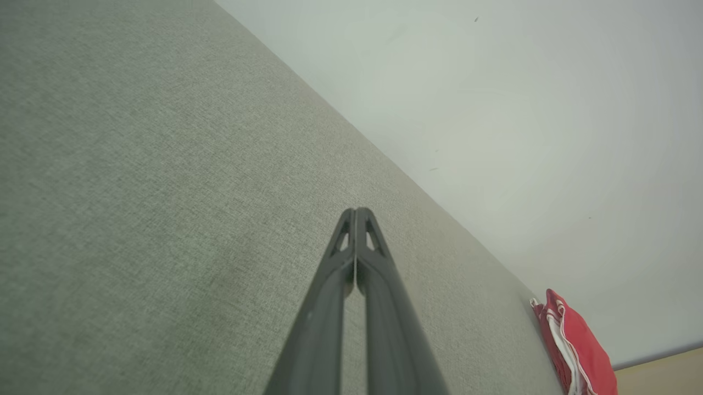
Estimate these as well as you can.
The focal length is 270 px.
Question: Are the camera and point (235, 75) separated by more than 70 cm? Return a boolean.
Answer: false

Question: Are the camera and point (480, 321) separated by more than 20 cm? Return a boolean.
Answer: true

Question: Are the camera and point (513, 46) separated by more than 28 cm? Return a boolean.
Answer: true

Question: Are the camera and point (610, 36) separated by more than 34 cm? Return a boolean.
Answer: true

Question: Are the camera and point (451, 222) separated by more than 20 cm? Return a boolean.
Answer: true

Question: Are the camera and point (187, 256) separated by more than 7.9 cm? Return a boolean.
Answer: true

